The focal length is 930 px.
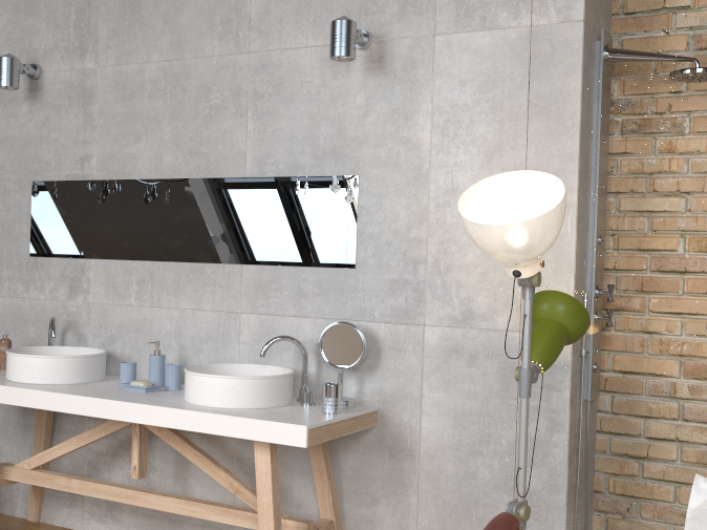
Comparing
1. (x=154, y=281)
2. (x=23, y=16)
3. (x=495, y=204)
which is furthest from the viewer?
(x=23, y=16)

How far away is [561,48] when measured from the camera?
9.05 feet

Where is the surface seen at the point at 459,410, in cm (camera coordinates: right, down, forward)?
(41, 56, 356)

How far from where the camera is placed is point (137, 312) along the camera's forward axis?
14.1 feet

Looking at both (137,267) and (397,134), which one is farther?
(137,267)

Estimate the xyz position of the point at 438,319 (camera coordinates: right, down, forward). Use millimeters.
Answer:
(330, 211, 3604)

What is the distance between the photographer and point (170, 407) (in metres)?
3.49

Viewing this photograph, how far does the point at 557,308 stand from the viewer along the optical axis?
253 cm

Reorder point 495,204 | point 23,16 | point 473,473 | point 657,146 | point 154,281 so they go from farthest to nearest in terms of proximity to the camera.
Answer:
1. point 23,16
2. point 154,281
3. point 473,473
4. point 657,146
5. point 495,204

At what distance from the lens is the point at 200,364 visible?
385cm

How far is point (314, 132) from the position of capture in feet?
12.7

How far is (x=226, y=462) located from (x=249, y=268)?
858 millimetres

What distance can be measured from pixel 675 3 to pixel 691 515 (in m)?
1.38

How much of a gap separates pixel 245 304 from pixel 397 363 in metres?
0.75

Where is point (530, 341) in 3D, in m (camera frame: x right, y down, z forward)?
(0.46, 0.20, 2.42)

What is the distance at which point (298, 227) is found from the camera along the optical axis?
12.8 ft

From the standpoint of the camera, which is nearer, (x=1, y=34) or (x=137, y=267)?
(x=137, y=267)

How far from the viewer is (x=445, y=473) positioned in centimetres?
358

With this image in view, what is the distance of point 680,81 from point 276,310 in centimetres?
195

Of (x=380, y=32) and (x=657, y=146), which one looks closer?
(x=657, y=146)

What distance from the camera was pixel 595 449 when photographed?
269 centimetres

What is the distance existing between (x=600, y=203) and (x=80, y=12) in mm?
2911

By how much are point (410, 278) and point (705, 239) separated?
1327 millimetres
